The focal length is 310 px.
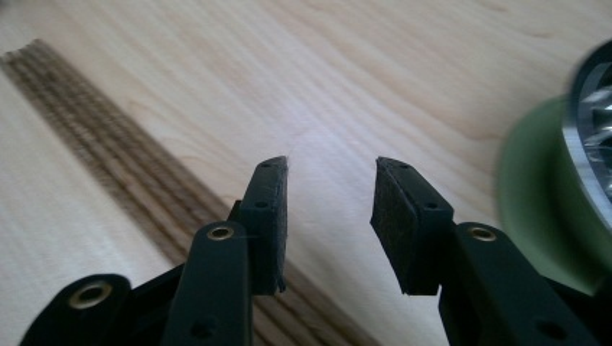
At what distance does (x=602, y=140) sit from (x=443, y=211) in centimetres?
8.4

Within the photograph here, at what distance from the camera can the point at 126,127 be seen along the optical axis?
0.159 meters

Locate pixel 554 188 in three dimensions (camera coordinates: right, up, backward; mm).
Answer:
(122, -7, -152)

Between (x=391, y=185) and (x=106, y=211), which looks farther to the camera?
(x=106, y=211)

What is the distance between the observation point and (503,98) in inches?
7.10

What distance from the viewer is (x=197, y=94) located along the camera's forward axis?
0.171 metres

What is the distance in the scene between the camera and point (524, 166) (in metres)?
0.157

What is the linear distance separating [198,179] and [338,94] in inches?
3.47

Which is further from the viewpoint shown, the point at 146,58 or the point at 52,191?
the point at 146,58

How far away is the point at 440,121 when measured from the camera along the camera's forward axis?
0.562 ft

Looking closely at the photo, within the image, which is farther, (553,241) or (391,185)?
(553,241)

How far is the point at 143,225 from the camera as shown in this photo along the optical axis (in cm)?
13.9

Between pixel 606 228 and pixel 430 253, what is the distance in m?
0.069

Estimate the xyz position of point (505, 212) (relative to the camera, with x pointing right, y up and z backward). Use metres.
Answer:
(0.095, -0.018, -0.147)

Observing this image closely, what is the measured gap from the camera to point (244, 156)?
15.6 cm

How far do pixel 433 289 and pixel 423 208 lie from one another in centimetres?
2.2

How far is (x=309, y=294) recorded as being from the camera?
0.131 metres

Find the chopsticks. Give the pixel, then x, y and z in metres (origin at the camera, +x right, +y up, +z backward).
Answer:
(108, 136), at (-0.098, 0.019, -0.156)
